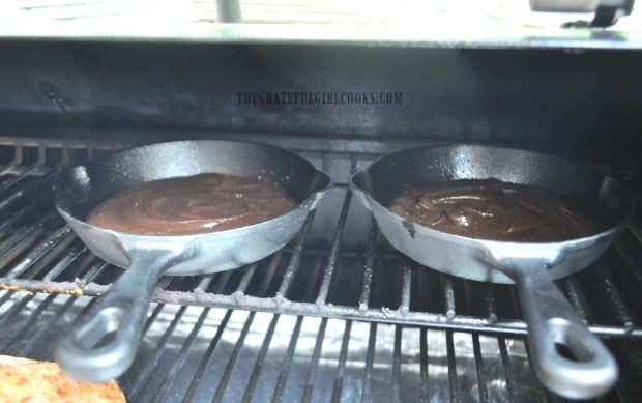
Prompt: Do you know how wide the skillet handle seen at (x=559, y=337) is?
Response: 2.9 centimetres

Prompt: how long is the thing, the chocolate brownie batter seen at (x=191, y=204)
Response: 14.2 centimetres

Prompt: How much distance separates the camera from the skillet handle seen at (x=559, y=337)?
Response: 34.8 centimetres

